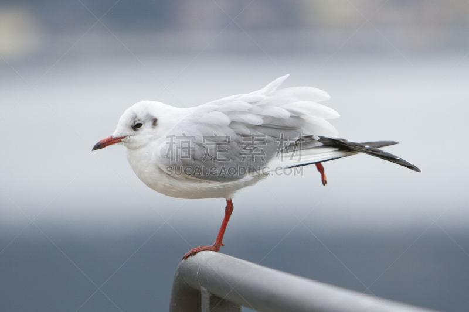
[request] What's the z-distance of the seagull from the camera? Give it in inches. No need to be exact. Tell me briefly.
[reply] 32 inches.
